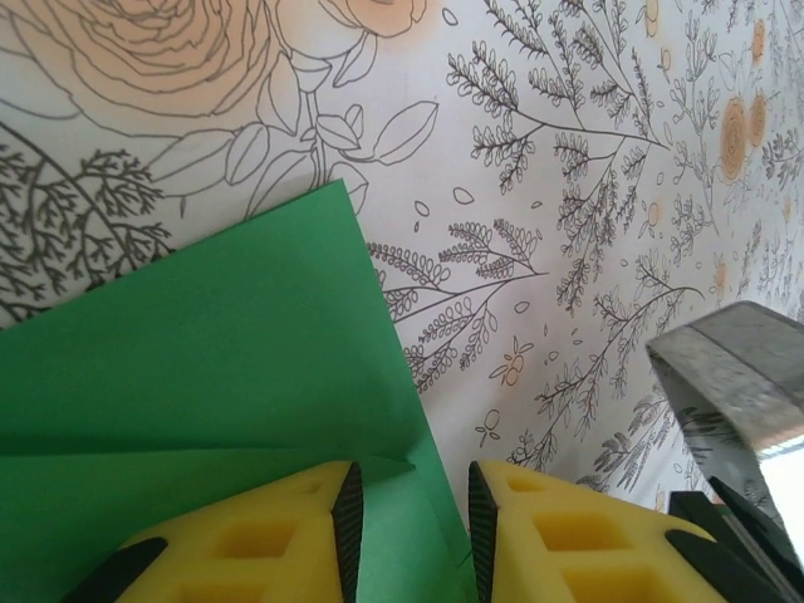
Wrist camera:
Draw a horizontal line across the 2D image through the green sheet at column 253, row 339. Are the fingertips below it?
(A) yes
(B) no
(A)
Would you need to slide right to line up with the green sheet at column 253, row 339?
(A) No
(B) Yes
(A)
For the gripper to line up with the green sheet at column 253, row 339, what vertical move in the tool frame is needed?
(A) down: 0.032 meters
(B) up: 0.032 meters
(B)
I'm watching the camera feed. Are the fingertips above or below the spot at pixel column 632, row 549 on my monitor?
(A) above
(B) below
(A)
